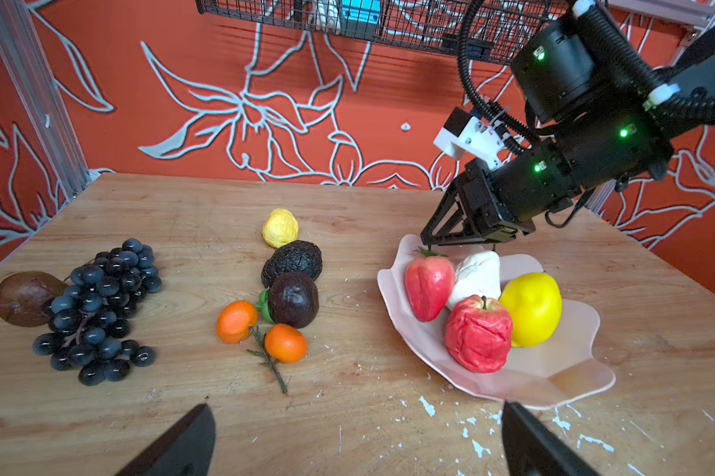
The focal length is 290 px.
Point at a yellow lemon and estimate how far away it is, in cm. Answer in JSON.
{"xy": [281, 229], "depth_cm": 43.0}
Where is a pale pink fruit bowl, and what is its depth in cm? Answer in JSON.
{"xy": [551, 374], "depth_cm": 31.4}
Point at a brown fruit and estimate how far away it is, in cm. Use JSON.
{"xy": [25, 292], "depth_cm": 28.0}
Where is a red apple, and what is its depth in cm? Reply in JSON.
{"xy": [478, 330], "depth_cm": 29.6}
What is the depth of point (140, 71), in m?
0.486
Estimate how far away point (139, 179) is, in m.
0.558
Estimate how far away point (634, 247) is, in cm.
63.5
